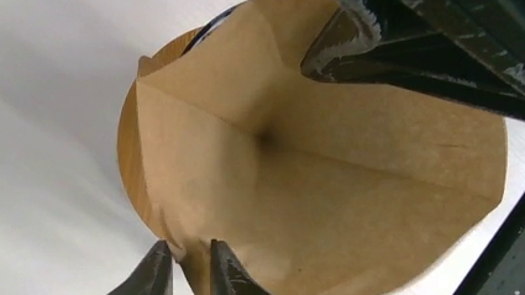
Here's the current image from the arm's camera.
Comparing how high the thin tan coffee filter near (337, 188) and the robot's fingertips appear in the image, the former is higher.
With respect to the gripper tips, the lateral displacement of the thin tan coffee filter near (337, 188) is 5.2 centimeters right.
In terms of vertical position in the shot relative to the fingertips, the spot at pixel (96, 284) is further down.
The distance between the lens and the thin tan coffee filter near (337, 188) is 17.0 centimeters.
